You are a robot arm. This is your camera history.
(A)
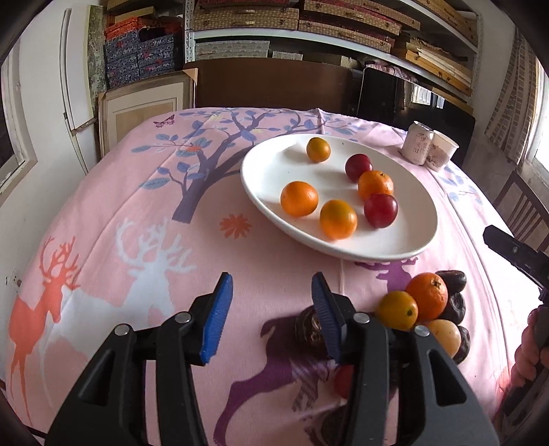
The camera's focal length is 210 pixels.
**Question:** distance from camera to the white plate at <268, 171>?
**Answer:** Roughly 27.1cm.

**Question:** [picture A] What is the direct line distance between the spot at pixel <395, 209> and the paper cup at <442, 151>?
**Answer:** Looks like 32.0cm.

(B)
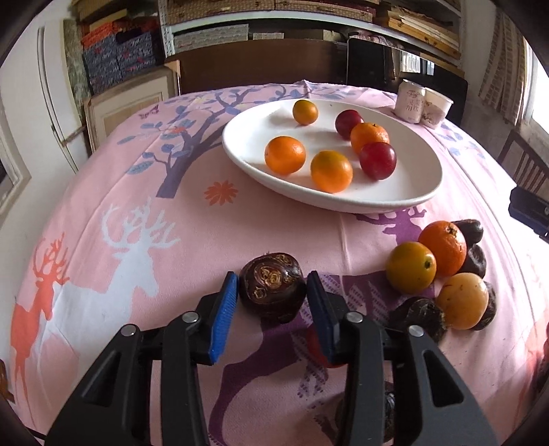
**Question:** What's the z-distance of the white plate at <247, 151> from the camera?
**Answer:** About 22.2cm from the camera.

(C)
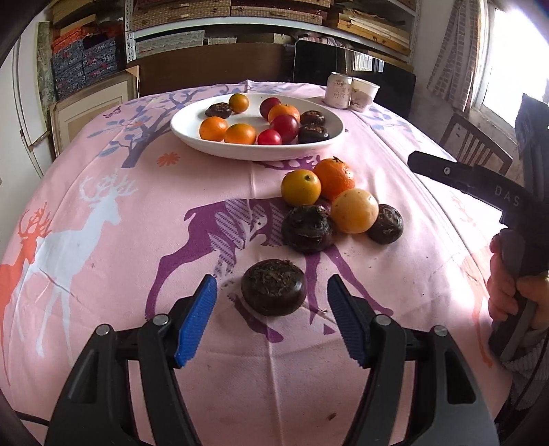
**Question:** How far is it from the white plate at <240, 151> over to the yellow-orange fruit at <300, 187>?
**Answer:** ~7.5cm

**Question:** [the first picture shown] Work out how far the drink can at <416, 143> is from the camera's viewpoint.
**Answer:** It's about 35.1cm away.

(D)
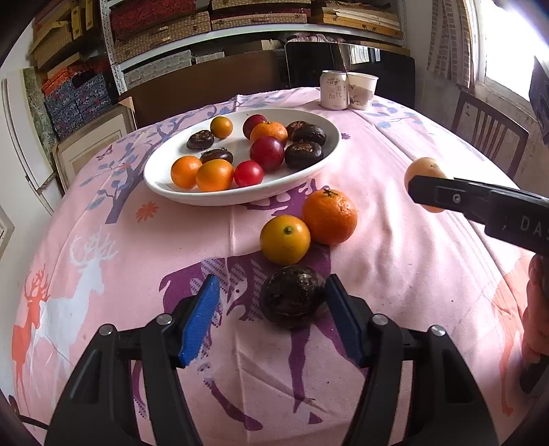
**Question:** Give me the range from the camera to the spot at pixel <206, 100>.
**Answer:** Depth: 94.3cm.

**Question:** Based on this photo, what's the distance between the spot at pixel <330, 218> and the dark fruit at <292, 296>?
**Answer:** About 6.2cm apart.

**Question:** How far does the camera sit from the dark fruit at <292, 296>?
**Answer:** Somewhere near 11.6cm.

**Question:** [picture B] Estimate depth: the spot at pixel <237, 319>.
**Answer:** Looks like 12.2cm.

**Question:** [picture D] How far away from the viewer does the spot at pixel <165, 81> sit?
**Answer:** 81.5cm from the camera.

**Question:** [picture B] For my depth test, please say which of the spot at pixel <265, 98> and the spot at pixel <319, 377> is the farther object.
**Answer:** The spot at pixel <265, 98>.

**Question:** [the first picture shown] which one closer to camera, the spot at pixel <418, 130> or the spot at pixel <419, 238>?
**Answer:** I'd say the spot at pixel <419, 238>.

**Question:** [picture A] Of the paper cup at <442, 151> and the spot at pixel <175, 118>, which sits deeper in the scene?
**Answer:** The spot at pixel <175, 118> is the farther one.

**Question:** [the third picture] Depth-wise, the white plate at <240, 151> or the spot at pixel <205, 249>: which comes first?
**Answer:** the spot at pixel <205, 249>

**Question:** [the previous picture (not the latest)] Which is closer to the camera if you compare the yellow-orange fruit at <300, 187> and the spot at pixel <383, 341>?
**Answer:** The spot at pixel <383, 341> is closer to the camera.

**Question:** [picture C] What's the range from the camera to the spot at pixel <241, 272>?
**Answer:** Looks like 15.0cm.

